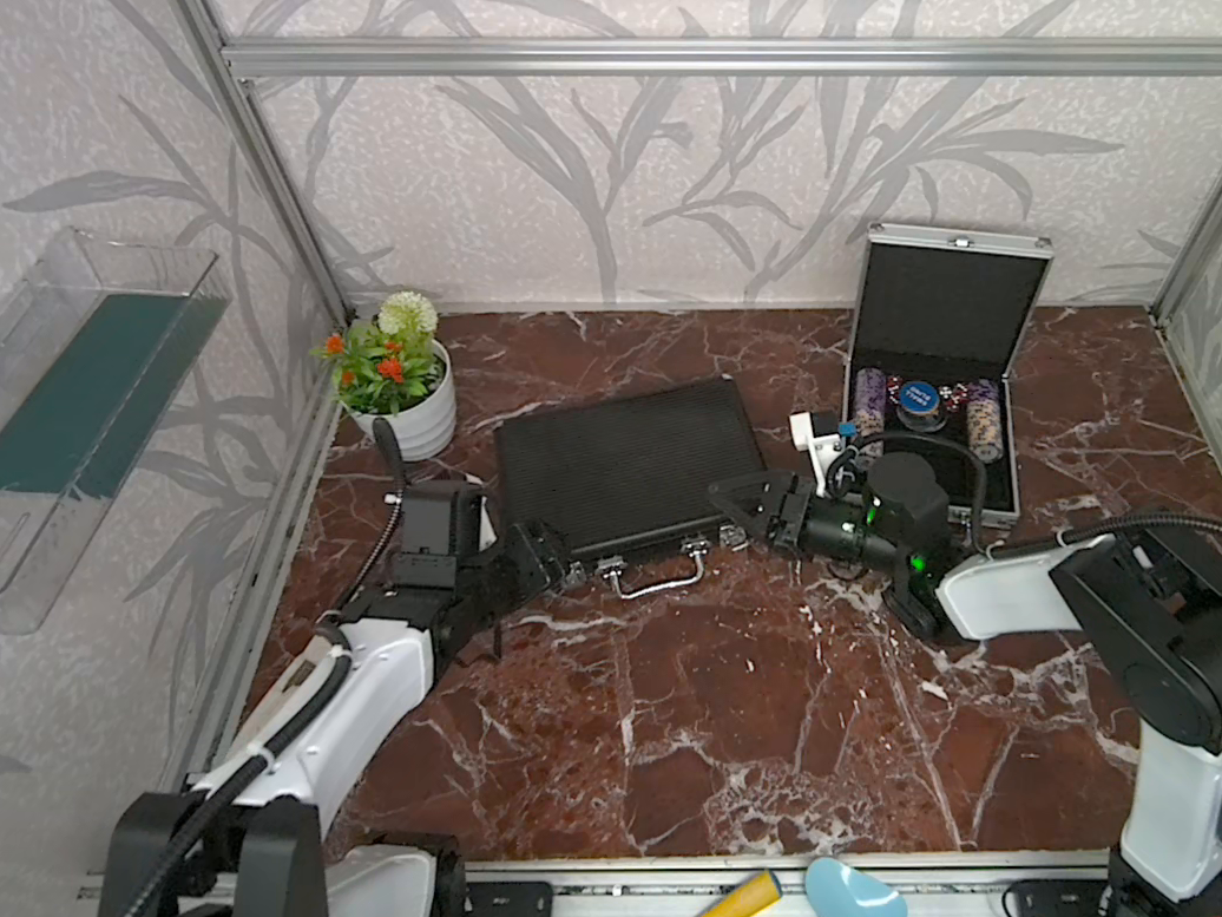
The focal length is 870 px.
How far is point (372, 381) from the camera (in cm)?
94.6
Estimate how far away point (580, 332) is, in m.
1.22
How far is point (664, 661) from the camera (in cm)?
91.0
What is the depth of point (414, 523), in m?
0.68
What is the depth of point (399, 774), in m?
0.85
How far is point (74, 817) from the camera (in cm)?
76.1
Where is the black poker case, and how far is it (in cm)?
(645, 472), 100.1 cm
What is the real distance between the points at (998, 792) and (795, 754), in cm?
19.4
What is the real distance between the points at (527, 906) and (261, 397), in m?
0.69
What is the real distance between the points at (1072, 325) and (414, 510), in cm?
93.1
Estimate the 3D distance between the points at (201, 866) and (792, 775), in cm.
52.9
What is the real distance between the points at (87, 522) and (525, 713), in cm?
42.5
